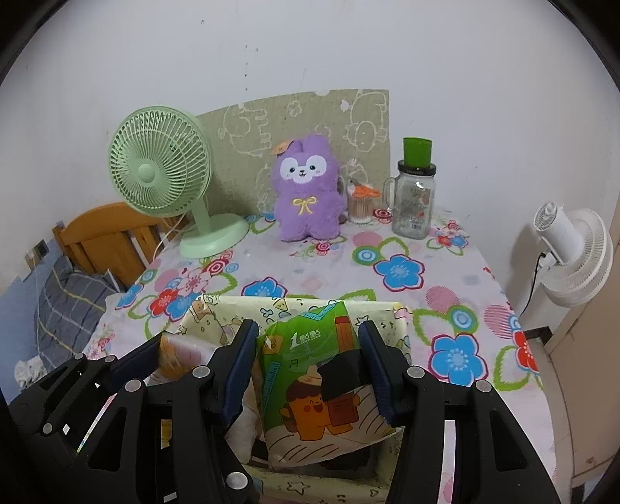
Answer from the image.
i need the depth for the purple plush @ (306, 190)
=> Around 16.6 in.
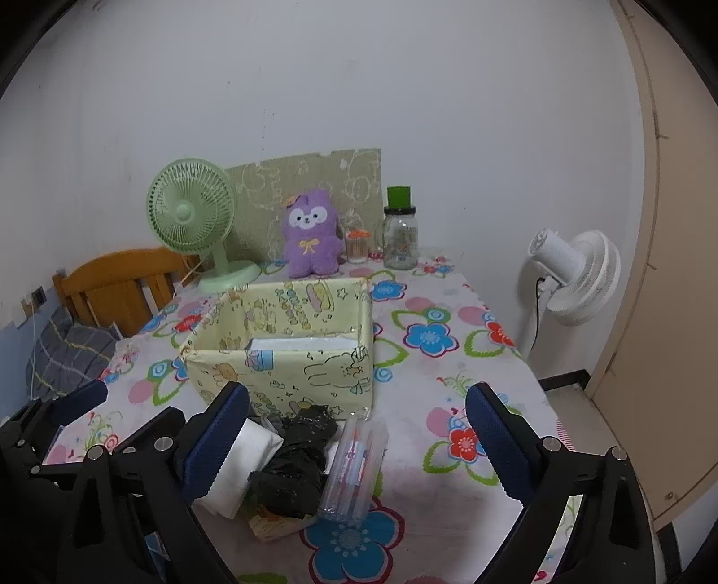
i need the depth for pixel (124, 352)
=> Around 15.7 in.
